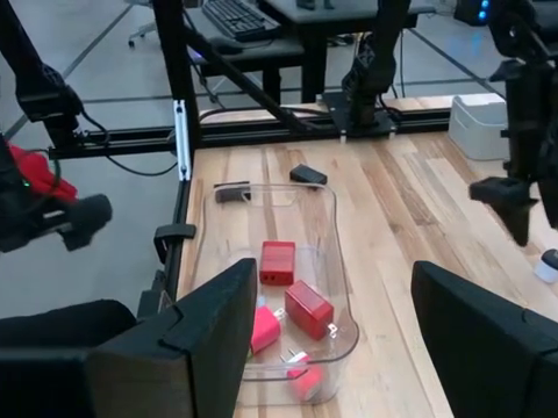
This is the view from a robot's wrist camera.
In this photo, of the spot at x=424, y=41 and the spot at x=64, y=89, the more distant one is the spot at x=424, y=41.
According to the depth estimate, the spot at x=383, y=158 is 74.7 centimeters from the camera.
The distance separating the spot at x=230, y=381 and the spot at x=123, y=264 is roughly 182.4 centimeters.
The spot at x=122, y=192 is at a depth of 218.5 centimeters.
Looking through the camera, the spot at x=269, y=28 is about 114.4 centimeters away.
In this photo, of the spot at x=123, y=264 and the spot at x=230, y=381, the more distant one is the spot at x=123, y=264.
